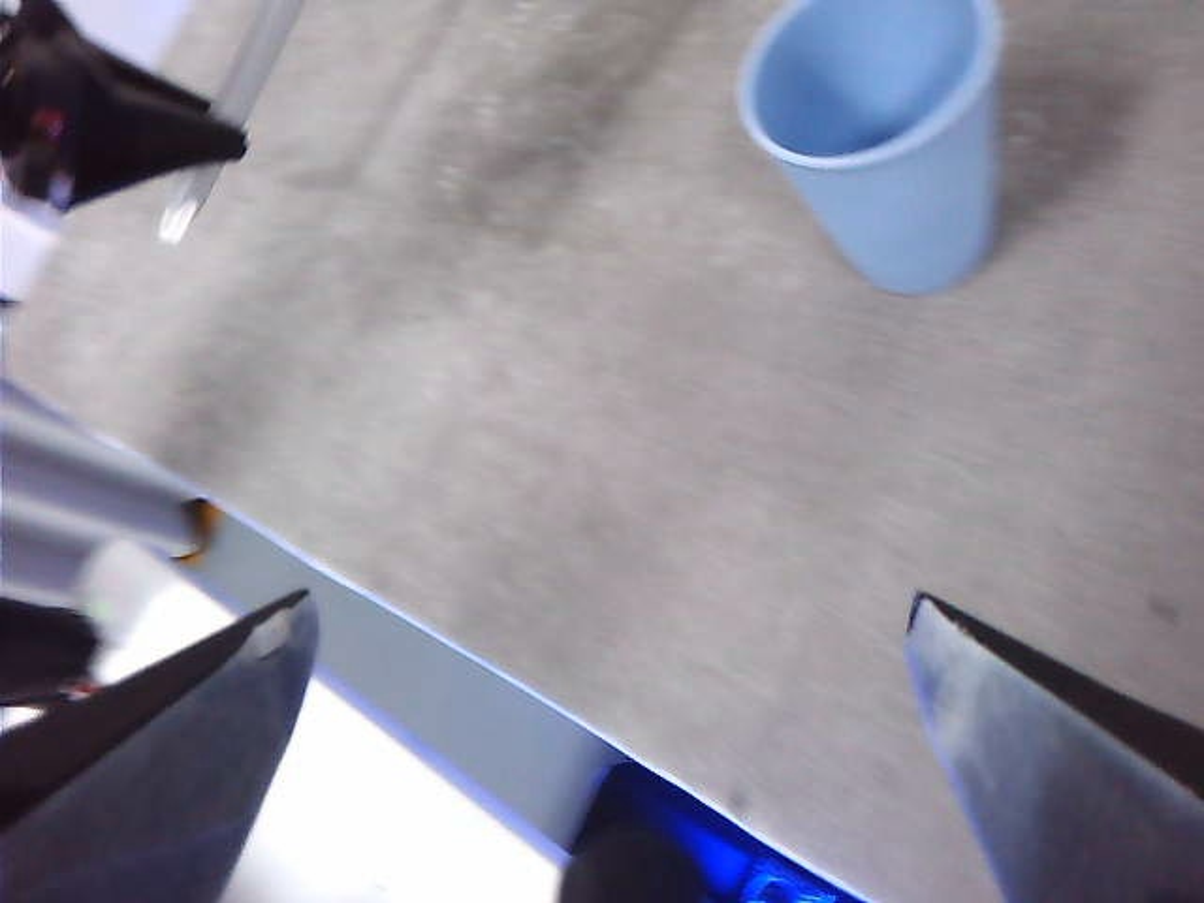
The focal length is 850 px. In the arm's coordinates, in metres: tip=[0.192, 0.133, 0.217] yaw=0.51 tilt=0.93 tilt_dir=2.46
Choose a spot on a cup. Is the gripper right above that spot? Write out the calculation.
Cup: at (868, 95)
Where the gripper would land: (875, 766)
Gap right in the picture ≈ 0.043 m
Gap up in the picture ≈ 0.232 m
Picture right, in the arm's axes = (cos(yaw), sin(yaw)) = (cos(0.51), sin(0.51)) = (0.873, 0.488)
Picture up, in the arm's axes = (-sin(yaw), cos(yaw)) = (-0.488, 0.873)
Move = gap right × picture right + gap up × picture up = 0.043 × (0.873, 0.488) + 0.232 × (-0.488, 0.873) = (-0.076, 0.224) m
Target = tip + move = (0.192, 0.133) + (-0.076, 0.224) = (0.116, 0.357) m
Length of the move = √((-0.076)² + 0.224²) = 0.237 m
Lined up (within 0.02 m)? 0.237 ≥ 0.02, so no
